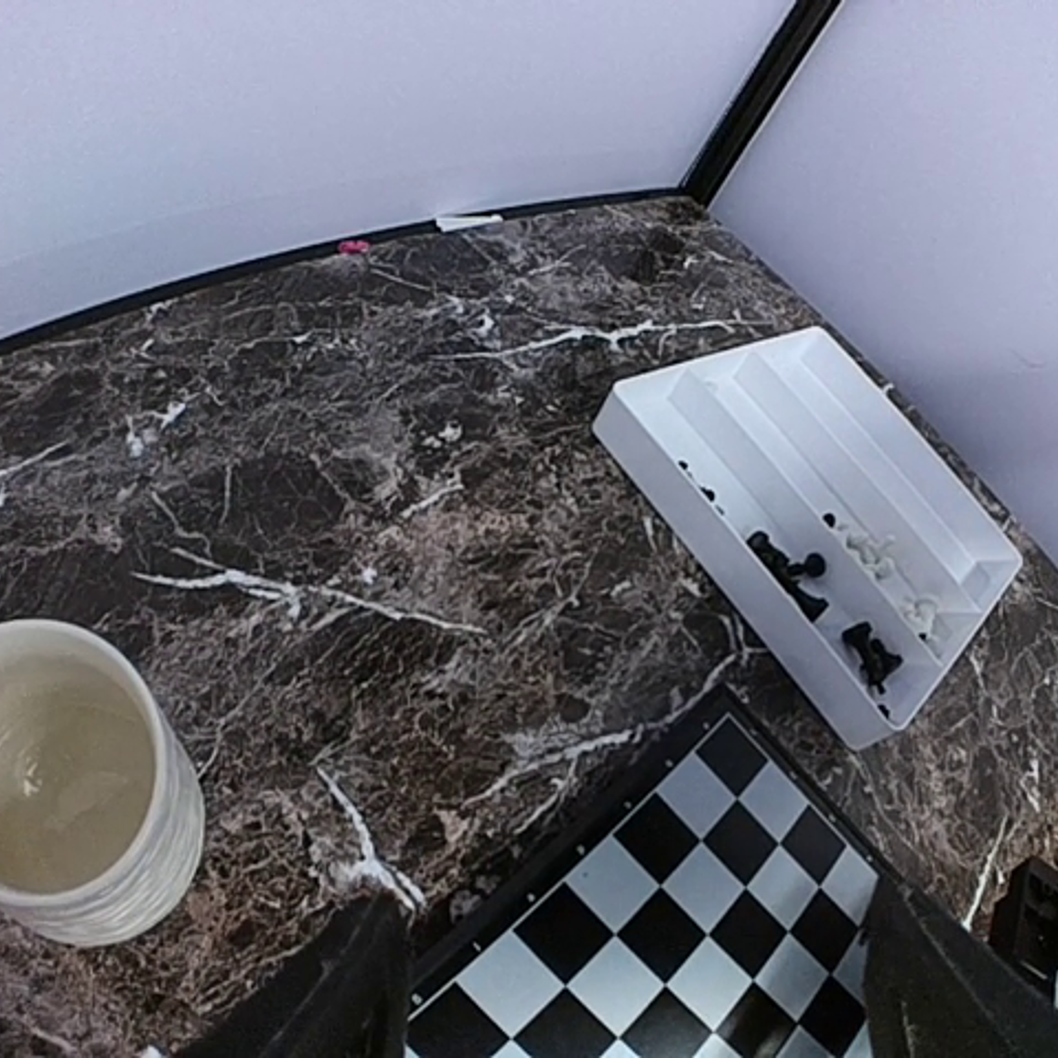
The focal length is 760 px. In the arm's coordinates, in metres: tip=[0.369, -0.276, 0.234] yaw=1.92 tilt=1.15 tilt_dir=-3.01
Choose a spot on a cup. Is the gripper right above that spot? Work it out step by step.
Cup: at (69, 799)
Going straight down, the gripper lands at: (393, 999)
Error right in the image ≈ -0.140 m
Error up in the image ≈ 0.048 m
Image right, in the arm's axes = (cos(yaw), sin(yaw)) = (cos(1.92), sin(1.92)) = (-0.342, 0.940)
Image up, in the arm's axes = (-sin(yaw), cos(yaw)) = (-0.940, -0.342)
Move = error right · image right + error up · image up = -0.140 · (-0.342, 0.940) + 0.048 · (-0.940, -0.342) = (0.003, -0.148) m
New position = tip + move = (0.369, -0.276) + (0.003, -0.148) = (0.372, -0.424) m
Length of the move = √(0.003² + (-0.148)²) = 0.148 m
Lined up (within 0.02 m)? 0.148 ≥ 0.02, so no
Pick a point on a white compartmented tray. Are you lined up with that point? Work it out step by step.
White compartmented tray: at (686, 417)
Going straight down, the gripper lands at: (393, 999)
Error right in the image ≈ 0.144 m
Error up in the image ≈ 0.371 m
Image right, in the arm's axes = (cos(yaw), sin(yaw)) = (cos(1.92), sin(1.92)) = (-0.342, 0.940)
Image up, in the arm's axes = (-sin(yaw), cos(yaw)) = (-0.940, -0.342)
Move = error right · image right + error up · image up = 0.144 · (-0.342, 0.940) + 0.371 · (-0.940, -0.342) = (-0.398, 0.008) m
New position = tip + move = (0.369, -0.276) + (-0.398, 0.008) = (-0.029, -0.268) m
Length of the move = √((-0.398)² + 0.008²) = 0.398 m
Lined up (within 0.02 m)? 0.398 ≥ 0.02, so no
